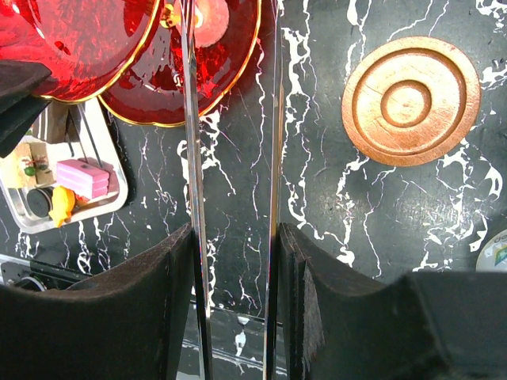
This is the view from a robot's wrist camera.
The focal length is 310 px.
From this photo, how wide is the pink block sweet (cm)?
4.2 cm
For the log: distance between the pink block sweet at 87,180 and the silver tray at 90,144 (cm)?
5.5 cm
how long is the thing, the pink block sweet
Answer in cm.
7.3 cm
